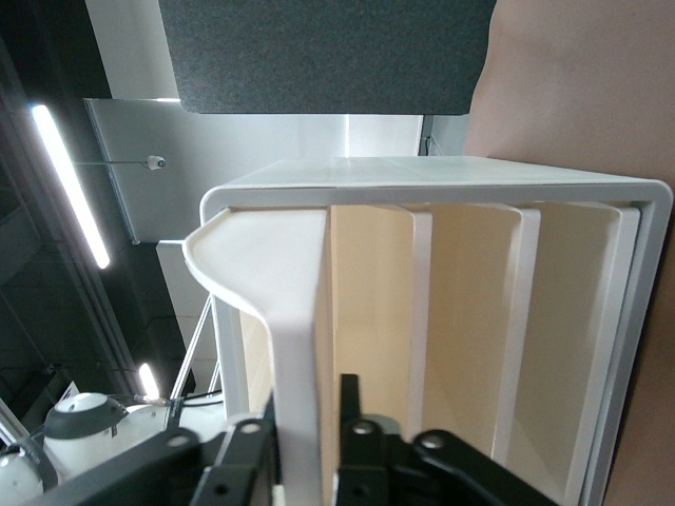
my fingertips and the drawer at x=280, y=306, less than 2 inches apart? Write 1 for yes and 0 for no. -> 0
